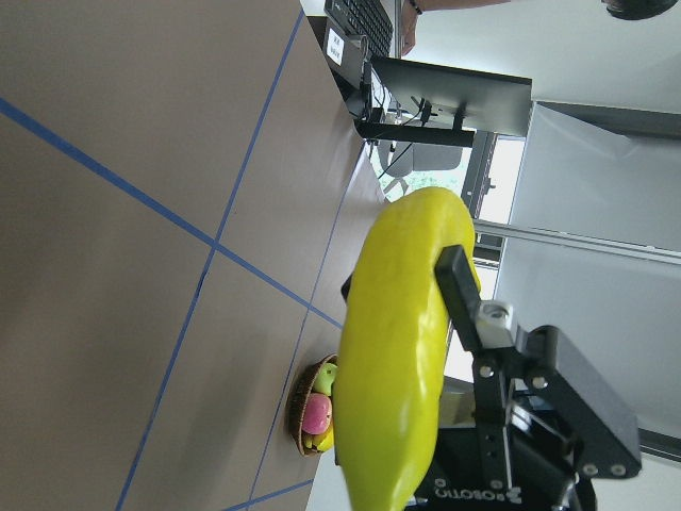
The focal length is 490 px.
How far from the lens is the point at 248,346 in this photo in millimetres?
824

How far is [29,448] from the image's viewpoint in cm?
46.0

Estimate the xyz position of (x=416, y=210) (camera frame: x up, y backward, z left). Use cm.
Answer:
(2.0, -20.7, -3.2)

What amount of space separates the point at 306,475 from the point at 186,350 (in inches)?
29.33

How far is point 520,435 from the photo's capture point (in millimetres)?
206

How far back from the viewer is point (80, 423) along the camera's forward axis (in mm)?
514

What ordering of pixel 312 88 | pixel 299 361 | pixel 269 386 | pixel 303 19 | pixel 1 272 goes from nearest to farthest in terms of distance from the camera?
pixel 1 272
pixel 303 19
pixel 312 88
pixel 269 386
pixel 299 361

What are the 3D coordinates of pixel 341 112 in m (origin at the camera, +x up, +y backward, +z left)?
(0.291, -0.990, -0.001)

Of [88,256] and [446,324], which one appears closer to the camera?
[446,324]

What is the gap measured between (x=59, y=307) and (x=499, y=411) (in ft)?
1.381

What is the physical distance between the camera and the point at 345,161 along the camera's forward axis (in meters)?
1.062

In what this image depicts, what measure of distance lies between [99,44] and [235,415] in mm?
604

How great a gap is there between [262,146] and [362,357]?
60.7 centimetres

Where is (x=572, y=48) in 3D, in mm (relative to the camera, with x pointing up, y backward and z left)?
(997, -2348, -1108)

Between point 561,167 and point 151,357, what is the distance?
272.8cm

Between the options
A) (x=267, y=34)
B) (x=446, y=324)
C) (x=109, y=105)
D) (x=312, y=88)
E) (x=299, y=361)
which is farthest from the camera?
(x=299, y=361)

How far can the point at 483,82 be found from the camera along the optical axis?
0.968 m

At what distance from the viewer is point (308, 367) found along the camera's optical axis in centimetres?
110.6

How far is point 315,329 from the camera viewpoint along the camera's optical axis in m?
1.102

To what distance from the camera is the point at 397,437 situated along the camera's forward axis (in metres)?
0.166

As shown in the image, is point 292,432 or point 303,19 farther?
point 292,432

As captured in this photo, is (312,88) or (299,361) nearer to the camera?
(312,88)

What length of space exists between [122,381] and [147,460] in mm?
138
